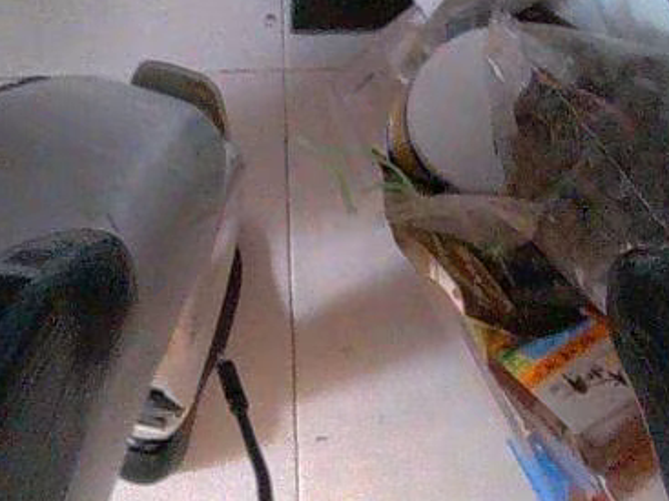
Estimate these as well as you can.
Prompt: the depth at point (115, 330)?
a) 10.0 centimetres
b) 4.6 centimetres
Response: a

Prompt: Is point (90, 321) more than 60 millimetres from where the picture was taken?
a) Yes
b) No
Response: a

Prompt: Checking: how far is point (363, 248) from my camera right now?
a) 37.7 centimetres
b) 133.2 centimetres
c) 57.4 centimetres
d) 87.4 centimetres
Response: c

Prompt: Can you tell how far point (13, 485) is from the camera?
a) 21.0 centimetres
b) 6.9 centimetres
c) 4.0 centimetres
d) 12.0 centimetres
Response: b

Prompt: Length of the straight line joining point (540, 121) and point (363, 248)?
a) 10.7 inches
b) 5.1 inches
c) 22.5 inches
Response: a

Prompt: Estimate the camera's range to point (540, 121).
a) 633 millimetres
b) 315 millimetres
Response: b

